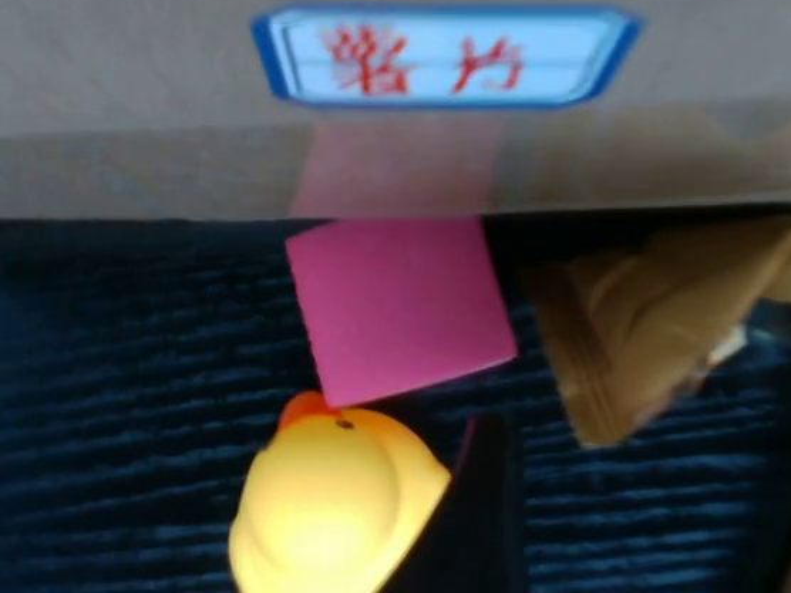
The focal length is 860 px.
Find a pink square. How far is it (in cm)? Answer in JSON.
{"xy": [397, 302], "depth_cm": 15.9}
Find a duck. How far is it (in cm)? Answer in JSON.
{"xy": [333, 506], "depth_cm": 14.9}
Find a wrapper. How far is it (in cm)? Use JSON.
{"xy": [669, 316], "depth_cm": 16.0}
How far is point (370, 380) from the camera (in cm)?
15.6
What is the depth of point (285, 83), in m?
0.093
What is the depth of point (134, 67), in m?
0.088
